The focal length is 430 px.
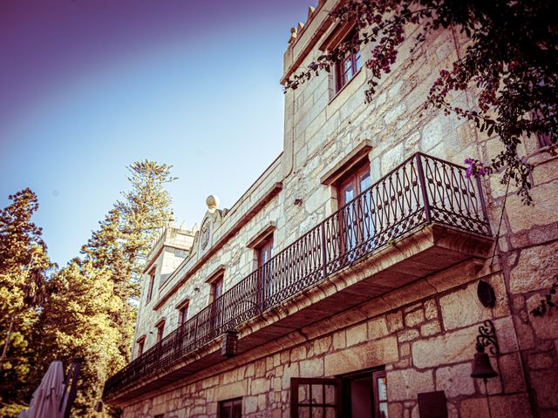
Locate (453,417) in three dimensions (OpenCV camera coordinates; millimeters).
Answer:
(1601, 1913, 3943)

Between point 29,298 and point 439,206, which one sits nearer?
point 439,206

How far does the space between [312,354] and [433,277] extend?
8.09 feet

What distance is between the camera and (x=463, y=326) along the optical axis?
418cm

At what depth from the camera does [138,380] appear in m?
12.4

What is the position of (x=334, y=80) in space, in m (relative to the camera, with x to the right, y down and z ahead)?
(1.08, -2.51, 8.40)

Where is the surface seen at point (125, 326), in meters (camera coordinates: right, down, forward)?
(-8.32, 6.34, 23.28)

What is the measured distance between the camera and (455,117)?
5.12 metres

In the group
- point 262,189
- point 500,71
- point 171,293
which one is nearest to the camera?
point 500,71

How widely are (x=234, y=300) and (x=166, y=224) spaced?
2257 centimetres

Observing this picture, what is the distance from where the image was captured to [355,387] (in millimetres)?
5559

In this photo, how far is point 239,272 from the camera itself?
9688mm

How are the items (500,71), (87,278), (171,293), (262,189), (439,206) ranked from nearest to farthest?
(500,71) → (439,206) → (262,189) → (171,293) → (87,278)

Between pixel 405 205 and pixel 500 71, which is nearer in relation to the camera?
pixel 500 71

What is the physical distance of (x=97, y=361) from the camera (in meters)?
19.5

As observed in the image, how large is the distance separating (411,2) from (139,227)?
27.3 metres

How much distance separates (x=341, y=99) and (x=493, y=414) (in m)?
5.47

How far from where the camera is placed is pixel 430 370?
4.35 m

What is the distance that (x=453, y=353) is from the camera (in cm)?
417

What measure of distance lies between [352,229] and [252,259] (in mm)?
4264

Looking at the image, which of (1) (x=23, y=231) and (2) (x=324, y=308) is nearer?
(2) (x=324, y=308)

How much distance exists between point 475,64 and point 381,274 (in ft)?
7.22

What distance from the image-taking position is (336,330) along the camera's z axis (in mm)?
5832
